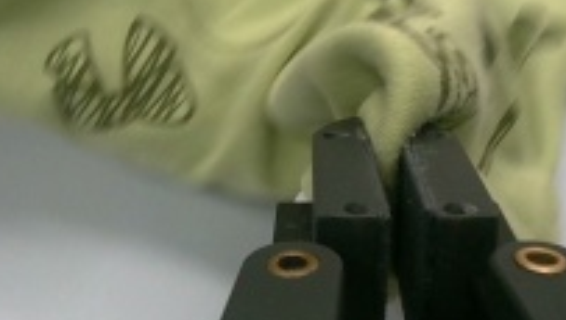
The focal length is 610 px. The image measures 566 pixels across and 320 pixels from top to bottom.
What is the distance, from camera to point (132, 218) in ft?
0.683

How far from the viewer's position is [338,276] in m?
0.072

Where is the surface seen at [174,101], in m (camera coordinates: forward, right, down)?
(0.179, -0.031, -0.017)

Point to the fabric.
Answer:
[369, 87]

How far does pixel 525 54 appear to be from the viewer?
0.228 metres

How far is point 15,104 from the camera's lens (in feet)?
0.595

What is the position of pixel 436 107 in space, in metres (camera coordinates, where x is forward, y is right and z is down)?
(0.113, 0.029, -0.010)

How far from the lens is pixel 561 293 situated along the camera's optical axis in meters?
0.066

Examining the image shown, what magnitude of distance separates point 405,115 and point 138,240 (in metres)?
0.121

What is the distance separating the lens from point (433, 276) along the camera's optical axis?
0.080 meters

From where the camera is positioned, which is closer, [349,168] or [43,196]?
[349,168]

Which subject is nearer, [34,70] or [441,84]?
[441,84]

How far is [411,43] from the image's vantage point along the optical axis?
11.5cm

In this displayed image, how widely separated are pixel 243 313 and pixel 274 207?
0.446 ft

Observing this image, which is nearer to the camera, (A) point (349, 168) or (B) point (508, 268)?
(B) point (508, 268)

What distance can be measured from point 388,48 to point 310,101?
0.098 ft

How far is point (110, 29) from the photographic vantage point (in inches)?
6.87

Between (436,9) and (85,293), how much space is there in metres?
0.136
